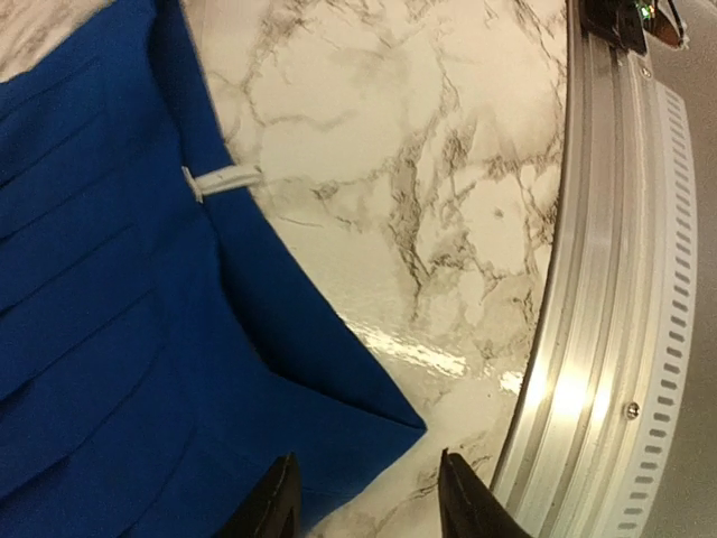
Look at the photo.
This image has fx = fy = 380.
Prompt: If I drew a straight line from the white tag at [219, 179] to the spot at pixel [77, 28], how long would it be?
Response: roughly 242 millimeters

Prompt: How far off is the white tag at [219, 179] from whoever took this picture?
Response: roughly 189 millimeters

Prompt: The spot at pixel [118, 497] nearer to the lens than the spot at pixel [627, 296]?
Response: yes

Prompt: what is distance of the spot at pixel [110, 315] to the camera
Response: roughly 167 millimeters

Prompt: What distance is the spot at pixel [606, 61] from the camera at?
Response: roughly 231 millimeters

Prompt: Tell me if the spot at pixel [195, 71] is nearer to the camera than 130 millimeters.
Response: no

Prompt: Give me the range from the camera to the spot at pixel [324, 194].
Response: roughly 195 millimeters

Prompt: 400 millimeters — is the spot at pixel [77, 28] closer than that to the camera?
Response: yes

